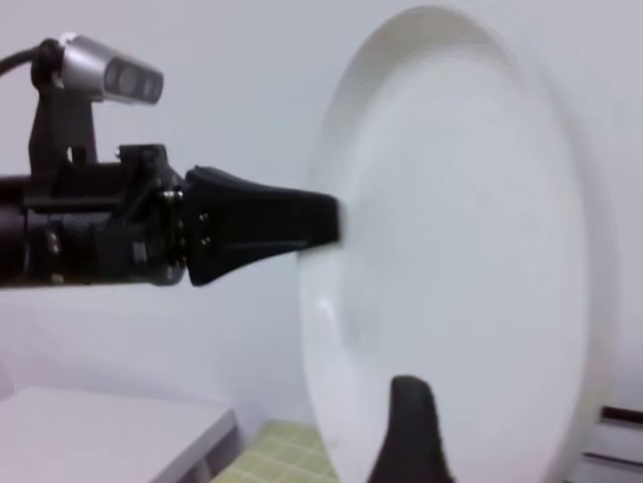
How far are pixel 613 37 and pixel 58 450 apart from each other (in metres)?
0.868

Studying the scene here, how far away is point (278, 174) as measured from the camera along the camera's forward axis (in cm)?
69.7

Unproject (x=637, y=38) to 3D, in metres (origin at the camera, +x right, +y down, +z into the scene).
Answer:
(0.241, -0.162, 0.452)

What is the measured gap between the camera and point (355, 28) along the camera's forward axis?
1.865ft

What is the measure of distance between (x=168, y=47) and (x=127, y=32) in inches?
2.72

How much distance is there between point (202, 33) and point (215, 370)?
0.471 m

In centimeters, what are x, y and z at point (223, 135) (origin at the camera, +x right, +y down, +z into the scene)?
(-10.2, -14.5, 72.0)

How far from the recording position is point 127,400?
1004 mm

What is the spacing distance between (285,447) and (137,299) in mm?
333

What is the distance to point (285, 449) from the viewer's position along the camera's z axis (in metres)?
0.786

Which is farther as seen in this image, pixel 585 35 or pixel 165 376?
pixel 165 376

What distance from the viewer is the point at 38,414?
1045 mm

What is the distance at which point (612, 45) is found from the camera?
46.3 centimetres

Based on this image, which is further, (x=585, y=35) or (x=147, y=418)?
(x=147, y=418)

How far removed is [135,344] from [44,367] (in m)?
0.309

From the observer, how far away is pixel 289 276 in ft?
2.461

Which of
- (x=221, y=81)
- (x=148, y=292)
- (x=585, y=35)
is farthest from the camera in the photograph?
(x=148, y=292)

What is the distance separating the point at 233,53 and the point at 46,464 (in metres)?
0.626

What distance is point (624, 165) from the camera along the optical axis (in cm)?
49.8

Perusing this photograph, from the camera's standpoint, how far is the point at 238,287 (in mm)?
811

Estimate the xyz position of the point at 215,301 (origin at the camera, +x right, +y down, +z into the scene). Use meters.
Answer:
(-0.131, 0.059, 0.846)

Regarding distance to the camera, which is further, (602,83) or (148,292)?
(148,292)

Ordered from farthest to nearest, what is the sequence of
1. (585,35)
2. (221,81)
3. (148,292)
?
1. (148,292)
2. (221,81)
3. (585,35)
